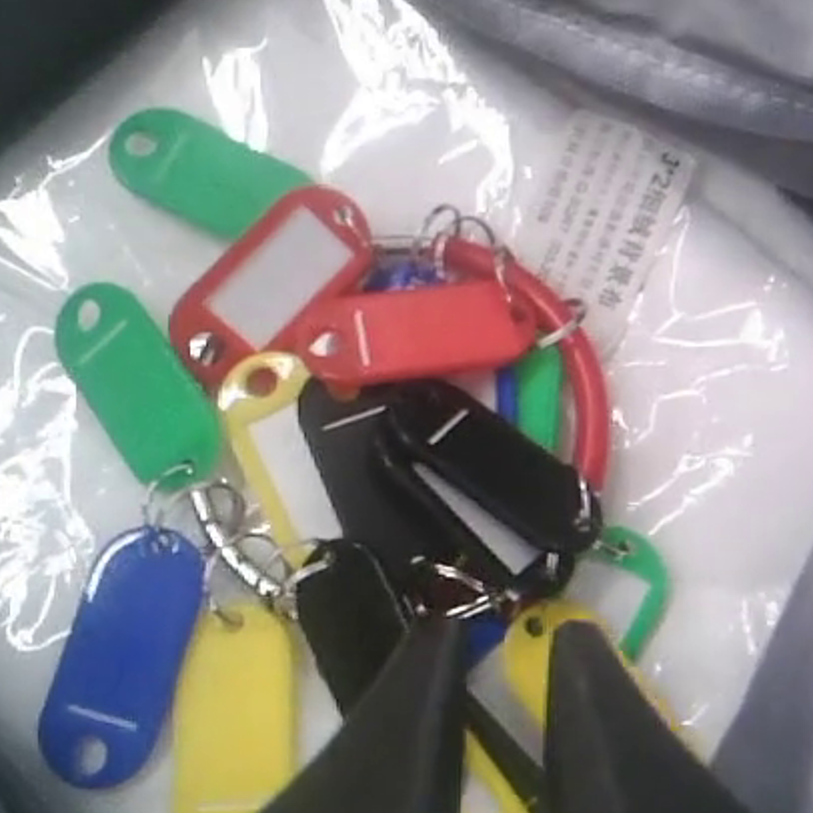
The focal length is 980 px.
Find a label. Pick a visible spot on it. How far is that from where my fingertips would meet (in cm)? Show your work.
Where the fingertips would meet: at (503, 693), depth ≈ 12.0 cm
Label: at (601, 209), depth ≈ 20.6 cm
Ahead = object depth - fingertip depth = 20.6 - 12.0 = 8.6 cm
Right of the fingertips ≈ 2.0 cm
Down from the fingertips ≈ -7.8 cm
Total distance = √(ahead² + right² + down²) = √(8.6² + 2.0² + (-7.8)²) = 11.8 cm
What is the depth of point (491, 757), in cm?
18.1
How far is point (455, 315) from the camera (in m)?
0.19
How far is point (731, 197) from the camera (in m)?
0.20
